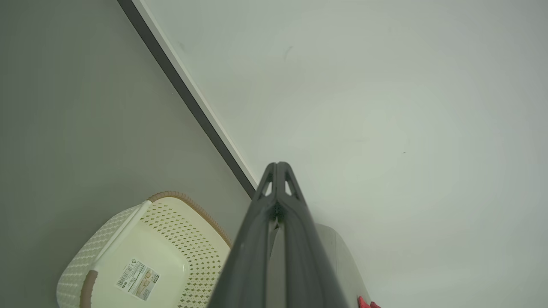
1. How far does the camera sit from point x=373, y=15 (centimeters)? No need to be exact.
44 centimetres.
2. Point x=150, y=94 closer than point x=95, y=59?
No.
3. How far apart, point to point, are point x=242, y=42 and point x=85, y=26 (centimeters)? No need to be exact.
34 centimetres.
4. How far from the camera would you say point x=85, y=26 is (centimeters)? No need to be exact.
42 centimetres.
5. Say whether point x=256, y=133 sits closer to the lens than point x=242, y=42 does.
No.
